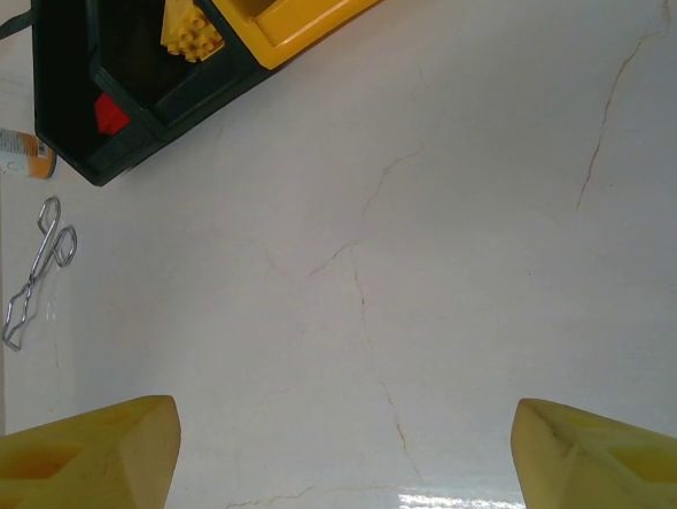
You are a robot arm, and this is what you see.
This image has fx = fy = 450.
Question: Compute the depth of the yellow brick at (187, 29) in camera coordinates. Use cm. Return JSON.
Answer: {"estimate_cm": 30.6}

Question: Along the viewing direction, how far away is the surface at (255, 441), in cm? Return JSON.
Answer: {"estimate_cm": 31.3}

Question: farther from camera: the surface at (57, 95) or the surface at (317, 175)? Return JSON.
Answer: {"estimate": "surface at (57, 95)"}

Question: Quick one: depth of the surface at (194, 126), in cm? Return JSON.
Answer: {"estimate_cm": 36.0}

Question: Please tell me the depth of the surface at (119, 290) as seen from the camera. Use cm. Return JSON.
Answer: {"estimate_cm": 44.8}

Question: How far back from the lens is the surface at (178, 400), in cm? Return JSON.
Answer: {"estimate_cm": 37.5}

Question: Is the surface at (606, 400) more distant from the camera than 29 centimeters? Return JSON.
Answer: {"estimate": false}

